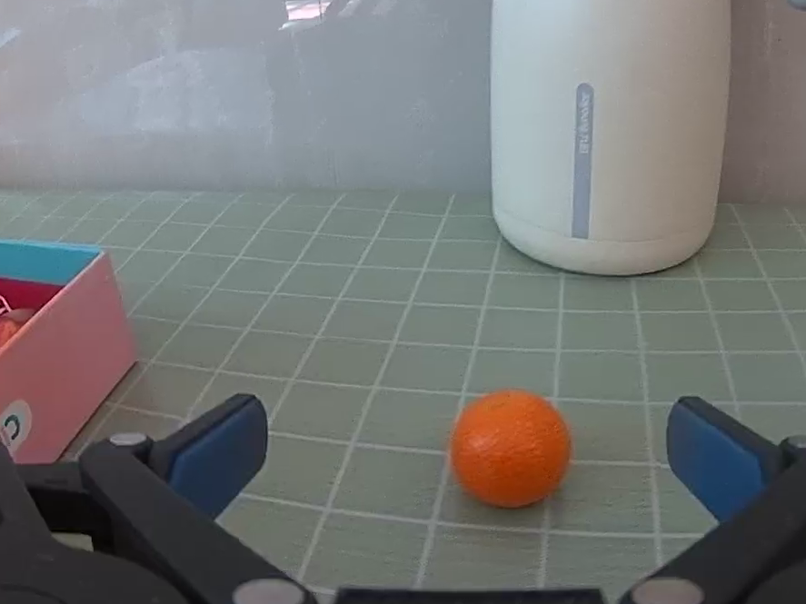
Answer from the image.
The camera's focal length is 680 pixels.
66mm of clearance, enough for the orange @ (x=509, y=440)? True or false?
True

Give me the range from the camera to the orange @ (x=509, y=440). Measure in mm. Just the number.
204

